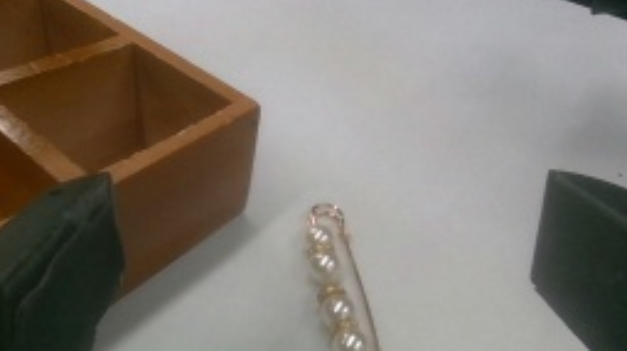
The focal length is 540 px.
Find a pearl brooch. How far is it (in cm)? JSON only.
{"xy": [340, 298], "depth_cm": 17.8}
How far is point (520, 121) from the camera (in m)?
0.29
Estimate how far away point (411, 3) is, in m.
0.40
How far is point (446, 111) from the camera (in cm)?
29.1
